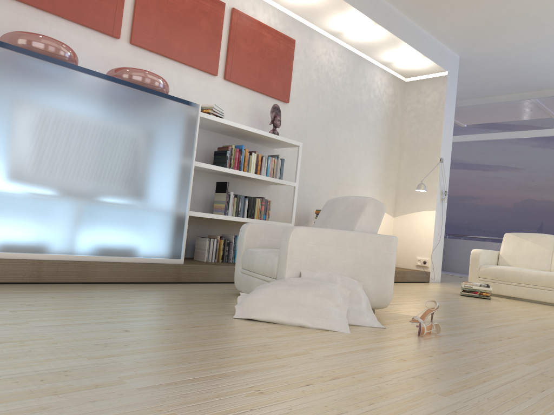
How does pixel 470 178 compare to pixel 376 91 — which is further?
pixel 470 178

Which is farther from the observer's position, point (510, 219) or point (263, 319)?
point (510, 219)

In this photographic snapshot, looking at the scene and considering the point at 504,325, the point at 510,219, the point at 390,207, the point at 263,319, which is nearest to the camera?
the point at 263,319

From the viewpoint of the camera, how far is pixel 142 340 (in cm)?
206

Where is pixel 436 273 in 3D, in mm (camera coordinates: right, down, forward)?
(2444, 1005, 7335)

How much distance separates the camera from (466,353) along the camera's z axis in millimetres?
2458

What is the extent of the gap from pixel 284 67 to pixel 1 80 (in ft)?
11.2

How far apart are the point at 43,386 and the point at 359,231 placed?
241 centimetres

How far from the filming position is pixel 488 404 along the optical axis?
1.67 m

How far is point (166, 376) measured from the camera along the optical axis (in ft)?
5.27

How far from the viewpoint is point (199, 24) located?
4919 mm

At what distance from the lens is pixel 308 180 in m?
6.24

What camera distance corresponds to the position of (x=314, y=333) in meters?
2.57

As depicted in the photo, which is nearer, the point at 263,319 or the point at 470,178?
the point at 263,319

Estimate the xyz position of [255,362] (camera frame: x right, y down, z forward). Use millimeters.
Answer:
(-84, 612, 1887)

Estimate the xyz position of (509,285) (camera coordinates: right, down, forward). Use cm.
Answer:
(284, 95, 585)

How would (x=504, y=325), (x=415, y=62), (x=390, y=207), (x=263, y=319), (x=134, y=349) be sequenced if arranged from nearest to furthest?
(x=134, y=349)
(x=263, y=319)
(x=504, y=325)
(x=415, y=62)
(x=390, y=207)

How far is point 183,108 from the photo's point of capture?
4.06 metres

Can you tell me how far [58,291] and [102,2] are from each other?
8.49 feet

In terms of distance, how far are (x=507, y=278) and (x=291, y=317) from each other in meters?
4.17

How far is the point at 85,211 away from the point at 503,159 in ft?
41.4

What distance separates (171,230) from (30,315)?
5.85 feet

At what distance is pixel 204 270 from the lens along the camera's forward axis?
4.24m
